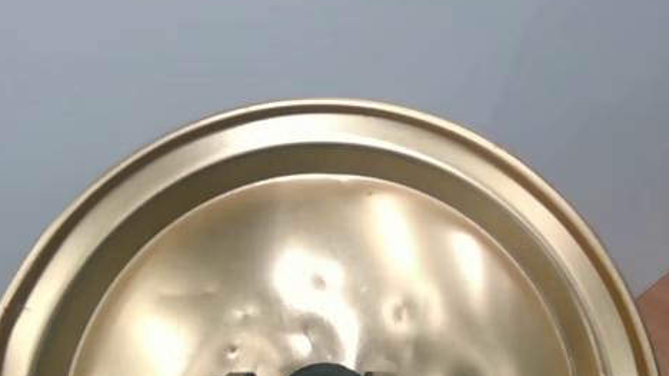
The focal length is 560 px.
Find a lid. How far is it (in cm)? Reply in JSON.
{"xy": [279, 236], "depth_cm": 15.2}
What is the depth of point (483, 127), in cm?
44.3
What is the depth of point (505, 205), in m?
0.144
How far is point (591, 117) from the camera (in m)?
0.490
